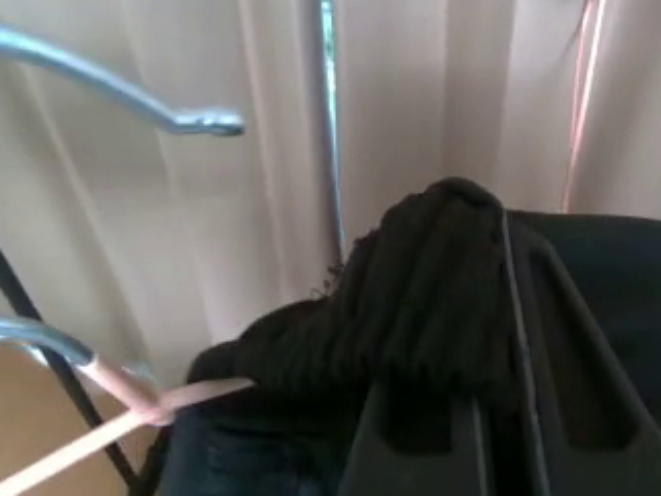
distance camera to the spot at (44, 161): 103.2 cm
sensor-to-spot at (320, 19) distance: 67.8 cm
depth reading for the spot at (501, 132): 67.7 cm
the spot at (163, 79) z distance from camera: 81.8 cm
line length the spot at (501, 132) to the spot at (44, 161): 68.9 cm
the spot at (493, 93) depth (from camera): 65.7 cm
